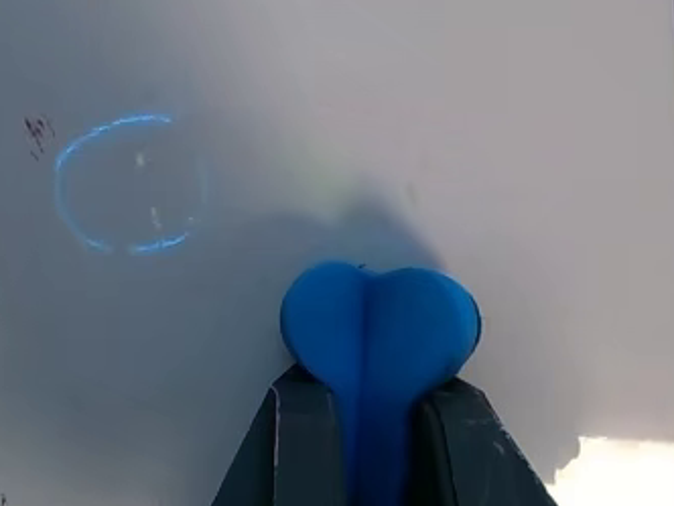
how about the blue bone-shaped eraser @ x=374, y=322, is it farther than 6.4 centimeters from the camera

Yes

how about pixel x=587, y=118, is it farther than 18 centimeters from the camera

No

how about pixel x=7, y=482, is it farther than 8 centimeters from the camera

Yes

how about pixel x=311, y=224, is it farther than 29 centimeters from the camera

No

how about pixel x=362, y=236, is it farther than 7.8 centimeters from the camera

Yes

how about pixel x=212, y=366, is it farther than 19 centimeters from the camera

No

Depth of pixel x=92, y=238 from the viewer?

13.8 centimeters

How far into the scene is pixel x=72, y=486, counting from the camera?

14.2 centimeters

